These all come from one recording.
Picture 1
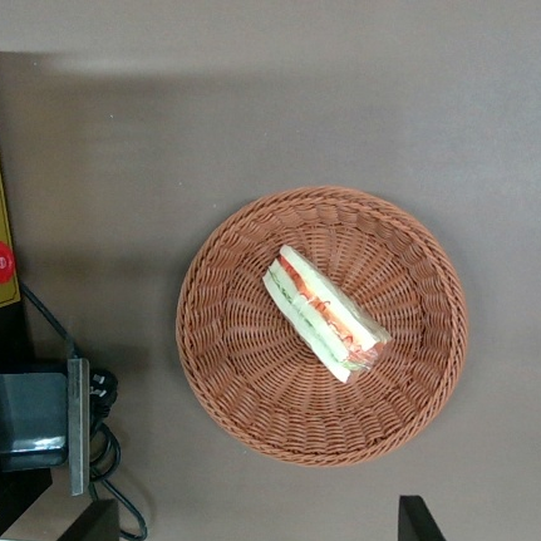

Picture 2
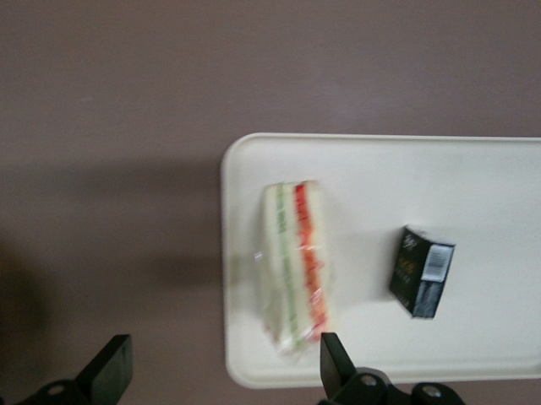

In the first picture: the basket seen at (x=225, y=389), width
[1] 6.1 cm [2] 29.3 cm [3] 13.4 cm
[2]
